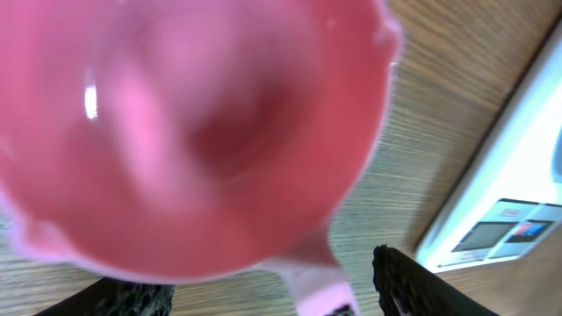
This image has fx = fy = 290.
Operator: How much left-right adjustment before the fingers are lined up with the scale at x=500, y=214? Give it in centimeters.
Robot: right 13 cm
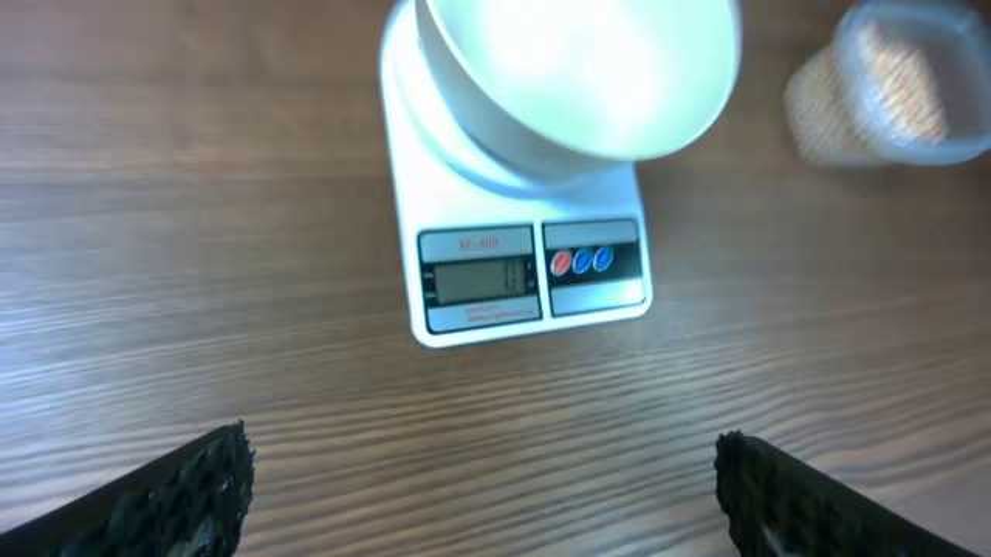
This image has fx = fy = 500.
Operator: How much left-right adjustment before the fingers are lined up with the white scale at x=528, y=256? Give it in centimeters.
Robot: right 2 cm
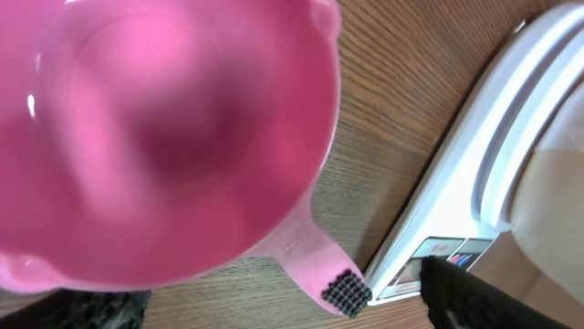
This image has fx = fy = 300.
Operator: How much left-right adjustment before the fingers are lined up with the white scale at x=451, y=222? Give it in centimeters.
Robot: right 10 cm
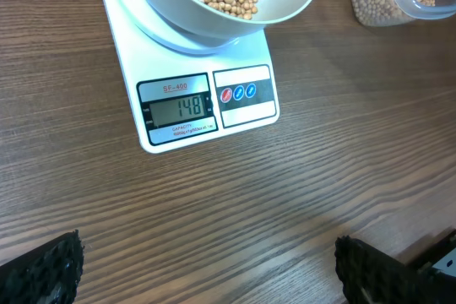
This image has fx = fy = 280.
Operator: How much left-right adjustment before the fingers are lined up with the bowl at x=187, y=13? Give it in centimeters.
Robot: left 2 cm
